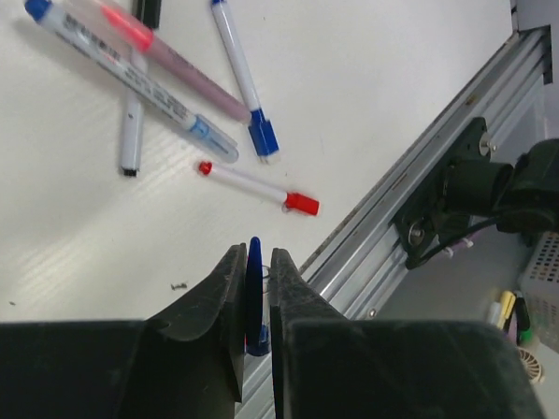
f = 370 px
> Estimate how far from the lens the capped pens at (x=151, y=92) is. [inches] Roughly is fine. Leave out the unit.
8
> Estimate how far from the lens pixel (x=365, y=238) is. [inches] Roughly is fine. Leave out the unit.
14
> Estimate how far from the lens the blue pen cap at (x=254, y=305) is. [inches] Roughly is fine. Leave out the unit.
5
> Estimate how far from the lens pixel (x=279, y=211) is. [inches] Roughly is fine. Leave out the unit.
11
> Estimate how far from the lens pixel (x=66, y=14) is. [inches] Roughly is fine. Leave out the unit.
6
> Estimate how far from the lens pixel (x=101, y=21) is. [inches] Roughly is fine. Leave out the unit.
7
